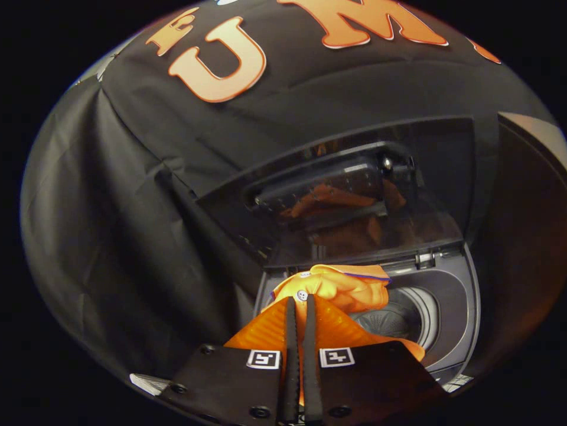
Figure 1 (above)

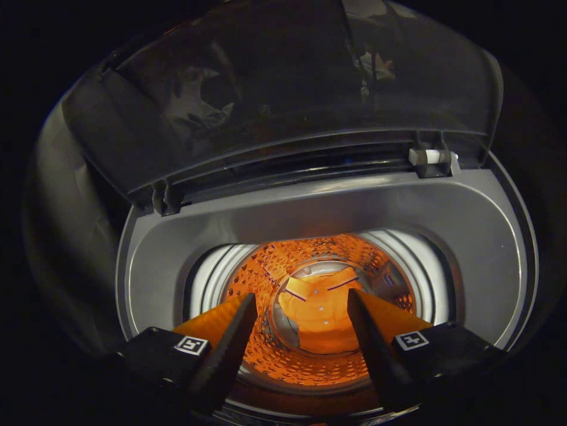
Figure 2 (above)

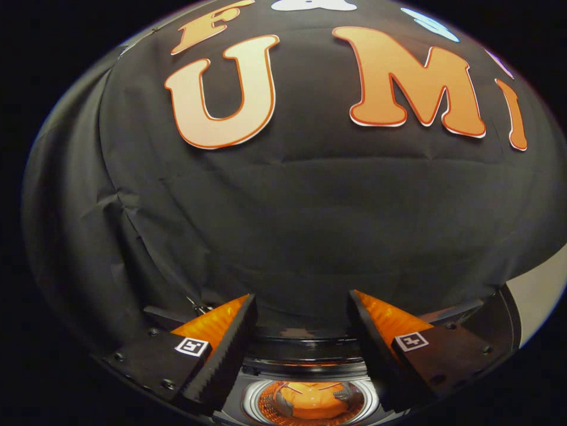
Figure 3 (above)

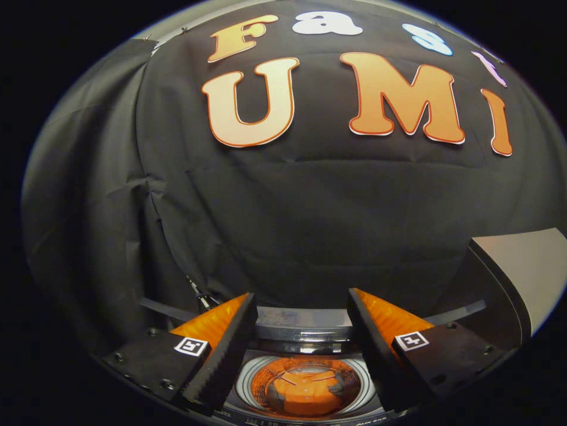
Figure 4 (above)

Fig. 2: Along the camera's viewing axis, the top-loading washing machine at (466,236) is 10.7 cm out.
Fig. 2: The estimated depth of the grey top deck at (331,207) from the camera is 14.1 cm.
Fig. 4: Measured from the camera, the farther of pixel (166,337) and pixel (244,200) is pixel (244,200).
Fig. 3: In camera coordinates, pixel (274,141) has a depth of 39.0 cm.
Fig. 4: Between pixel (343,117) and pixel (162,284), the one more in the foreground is pixel (343,117).
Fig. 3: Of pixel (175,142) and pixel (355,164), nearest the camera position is pixel (355,164).
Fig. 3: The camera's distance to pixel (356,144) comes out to 35.5 cm.
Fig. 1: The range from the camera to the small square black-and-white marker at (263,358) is 5.6 cm.
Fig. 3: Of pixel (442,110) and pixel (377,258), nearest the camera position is pixel (442,110).
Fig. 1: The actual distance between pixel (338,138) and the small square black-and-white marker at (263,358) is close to 19.6 cm.
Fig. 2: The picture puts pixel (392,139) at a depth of 11.4 cm.
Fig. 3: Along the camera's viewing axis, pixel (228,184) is 47.2 cm out.
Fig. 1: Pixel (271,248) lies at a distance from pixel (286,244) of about 3.5 cm.
